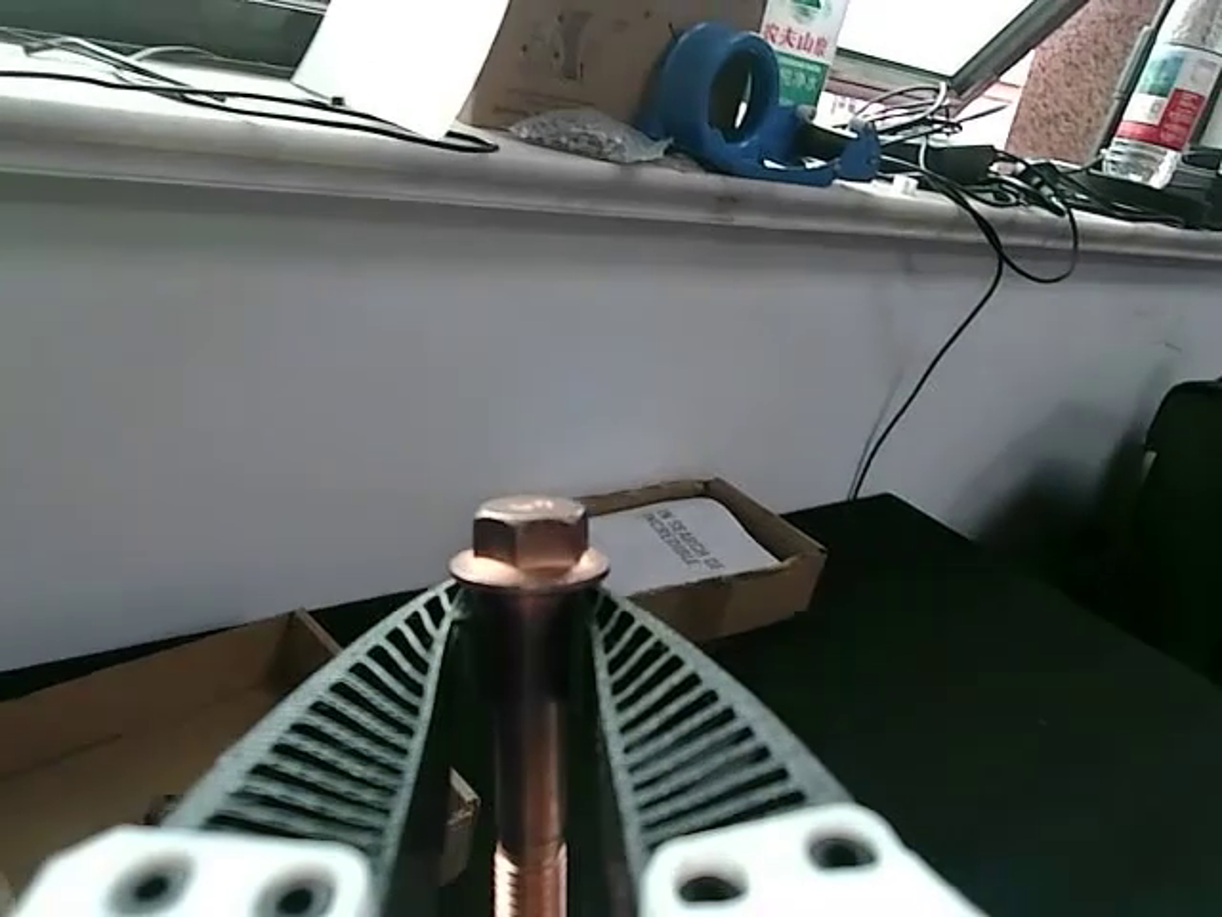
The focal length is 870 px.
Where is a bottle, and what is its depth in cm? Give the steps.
Location: (1177, 81)
Edges: (1140, 76), (1205, 105)
Size in the image = sqrt((1205 - 1140)^2 + (105 - 76)^2) = 71 px
True size: about 6.7 cm
Distance = focal length * true size / size in the image = 870 * 6.7 / 71 = 82.1 cm
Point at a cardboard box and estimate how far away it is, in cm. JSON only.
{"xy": [104, 744], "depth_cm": 37.7}
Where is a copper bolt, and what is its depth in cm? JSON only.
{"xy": [524, 629], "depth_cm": 11.7}
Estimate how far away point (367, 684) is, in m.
0.102
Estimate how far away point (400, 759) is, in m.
0.091
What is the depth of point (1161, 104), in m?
0.845
